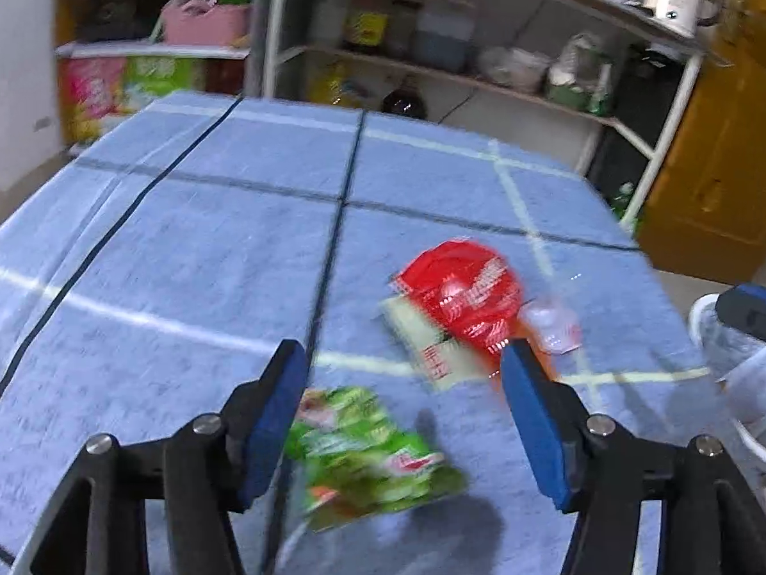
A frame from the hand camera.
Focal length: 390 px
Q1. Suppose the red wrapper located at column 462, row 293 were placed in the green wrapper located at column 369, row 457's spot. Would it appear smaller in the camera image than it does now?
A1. no

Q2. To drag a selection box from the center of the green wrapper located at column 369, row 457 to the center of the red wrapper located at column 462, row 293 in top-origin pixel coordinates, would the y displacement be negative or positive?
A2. negative

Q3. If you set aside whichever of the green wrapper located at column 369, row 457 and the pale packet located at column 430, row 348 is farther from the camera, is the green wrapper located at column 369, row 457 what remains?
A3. yes

